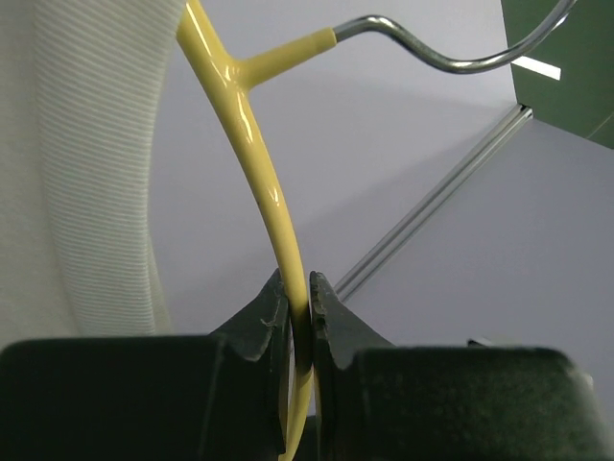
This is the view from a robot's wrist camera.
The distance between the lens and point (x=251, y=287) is six hundred forty-four millimetres.
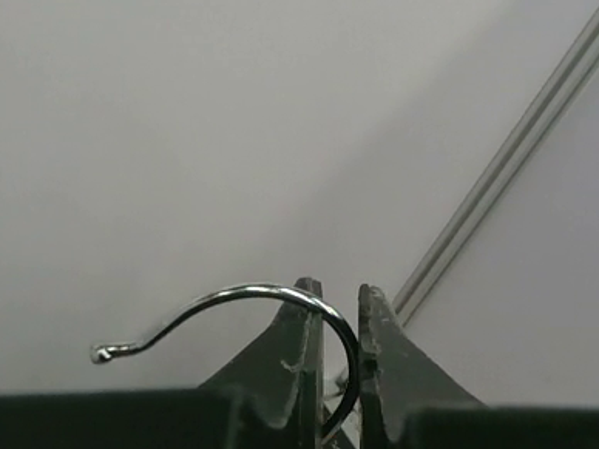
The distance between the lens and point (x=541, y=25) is six hundred twenty-six millimetres.
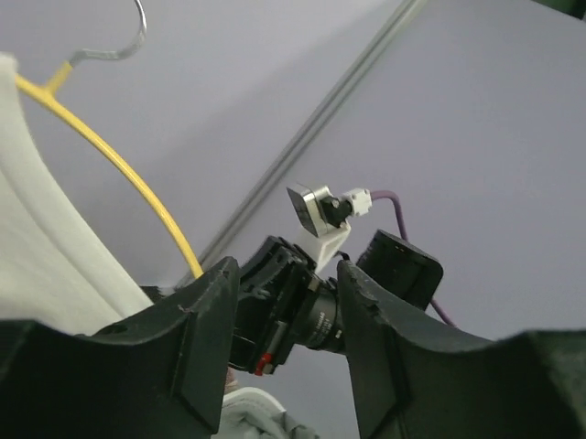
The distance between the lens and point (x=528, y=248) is six hundred nineteen millimetres.
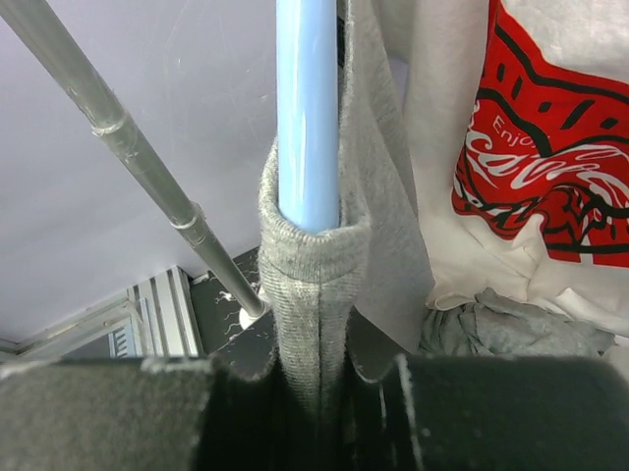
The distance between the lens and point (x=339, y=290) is seventy-two millimetres.
